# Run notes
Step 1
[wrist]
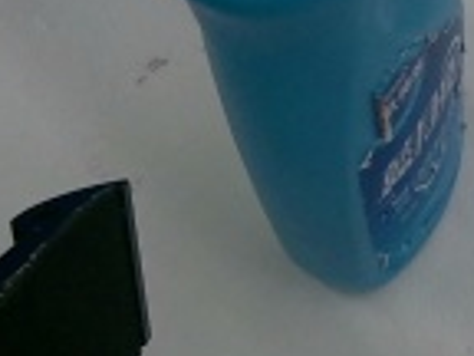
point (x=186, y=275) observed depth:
278 mm
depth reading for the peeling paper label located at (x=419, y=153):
203 mm
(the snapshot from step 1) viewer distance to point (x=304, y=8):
134 mm
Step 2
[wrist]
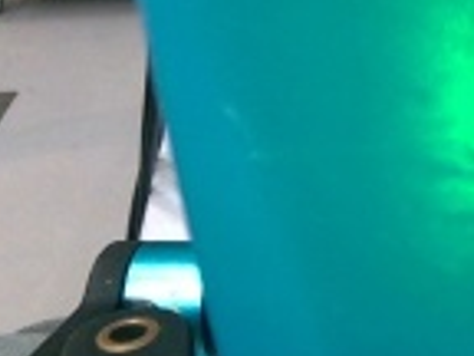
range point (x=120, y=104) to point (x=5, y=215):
376 mm
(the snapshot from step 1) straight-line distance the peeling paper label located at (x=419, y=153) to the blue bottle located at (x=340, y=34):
72 mm
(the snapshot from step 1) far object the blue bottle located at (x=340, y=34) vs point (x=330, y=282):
Point (x=330, y=282)
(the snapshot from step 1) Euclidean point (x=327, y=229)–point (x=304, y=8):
87 mm
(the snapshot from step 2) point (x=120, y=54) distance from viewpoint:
1846 mm
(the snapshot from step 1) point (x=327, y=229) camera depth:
207 mm
